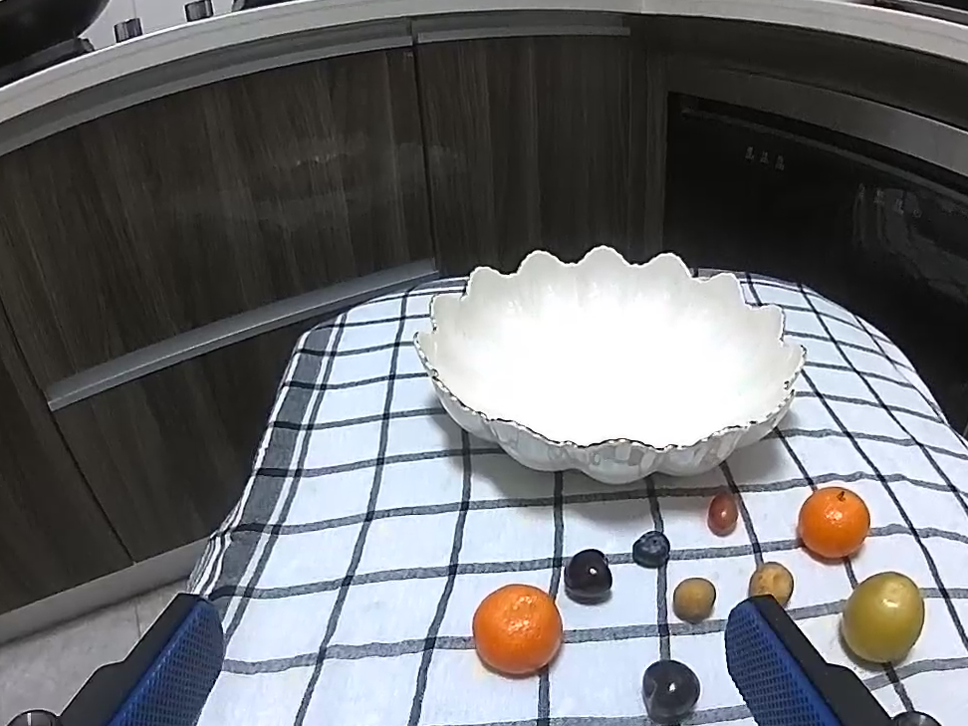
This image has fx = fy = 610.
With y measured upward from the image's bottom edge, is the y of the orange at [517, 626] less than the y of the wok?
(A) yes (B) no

A

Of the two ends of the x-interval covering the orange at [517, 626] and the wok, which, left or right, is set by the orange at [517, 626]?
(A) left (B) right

B

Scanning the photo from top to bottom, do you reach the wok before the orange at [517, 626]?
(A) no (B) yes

B

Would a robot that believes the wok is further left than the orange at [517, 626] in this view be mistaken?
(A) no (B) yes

A

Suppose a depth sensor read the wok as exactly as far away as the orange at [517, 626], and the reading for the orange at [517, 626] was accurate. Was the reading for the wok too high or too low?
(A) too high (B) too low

B

